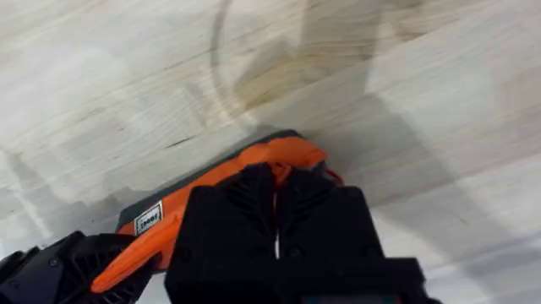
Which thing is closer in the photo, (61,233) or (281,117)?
(281,117)

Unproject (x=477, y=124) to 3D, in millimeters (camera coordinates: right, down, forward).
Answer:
(177, -20, 269)

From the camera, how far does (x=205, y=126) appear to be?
29.2cm

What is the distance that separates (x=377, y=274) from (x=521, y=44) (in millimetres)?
252

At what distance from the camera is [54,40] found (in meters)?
0.279

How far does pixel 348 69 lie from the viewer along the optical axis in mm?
264

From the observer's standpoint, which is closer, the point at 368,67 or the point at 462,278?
the point at 368,67

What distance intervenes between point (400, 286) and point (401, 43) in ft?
0.702

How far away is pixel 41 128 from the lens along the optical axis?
1.011ft

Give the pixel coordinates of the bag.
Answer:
(279,155)

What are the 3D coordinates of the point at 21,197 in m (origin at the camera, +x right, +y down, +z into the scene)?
(-0.276, 0.054, 0.337)

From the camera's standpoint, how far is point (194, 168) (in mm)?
307

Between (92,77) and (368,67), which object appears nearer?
(368,67)

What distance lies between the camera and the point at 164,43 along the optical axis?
0.889 ft

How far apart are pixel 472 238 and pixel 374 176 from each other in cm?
11.9

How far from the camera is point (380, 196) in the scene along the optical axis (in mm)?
298

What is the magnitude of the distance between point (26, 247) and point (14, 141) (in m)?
0.132

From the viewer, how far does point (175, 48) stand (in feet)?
0.890
